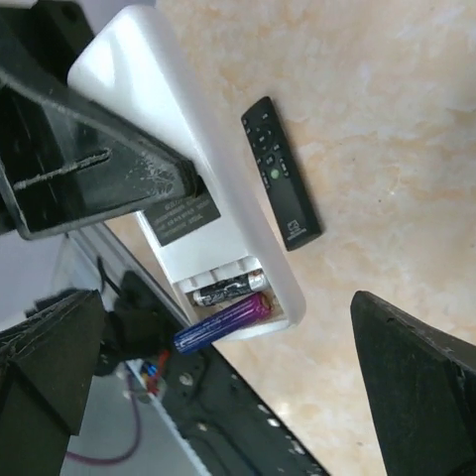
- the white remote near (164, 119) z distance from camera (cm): 15
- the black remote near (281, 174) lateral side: right
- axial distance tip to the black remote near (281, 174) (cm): 23
